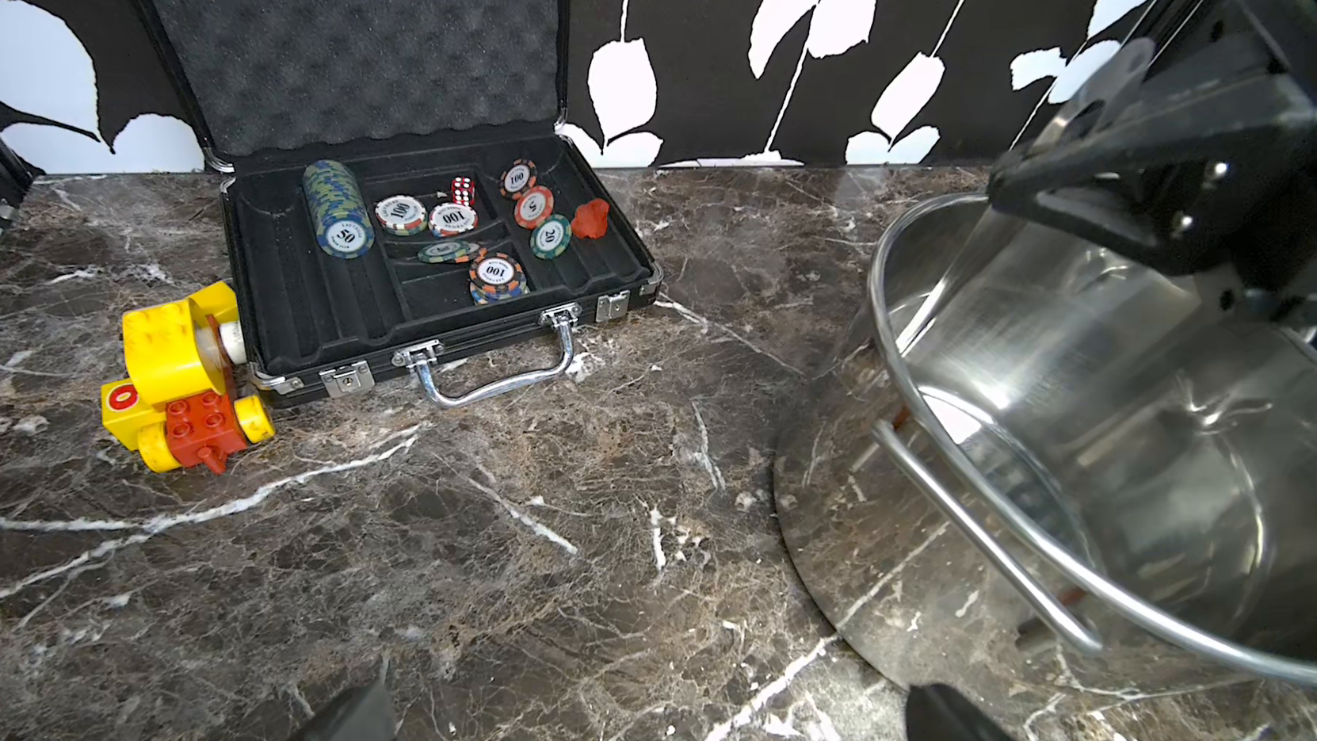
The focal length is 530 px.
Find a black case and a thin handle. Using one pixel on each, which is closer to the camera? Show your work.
Black case: pixel (313, 40), depth ~ 39.2 cm
Thin handle: pixel (1052, 612), depth ~ 17.2 cm
Comparison: 17.2 < 39.2
Answer: thin handle
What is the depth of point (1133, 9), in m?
0.645
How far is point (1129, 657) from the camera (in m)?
0.200
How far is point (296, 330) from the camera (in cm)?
36.3
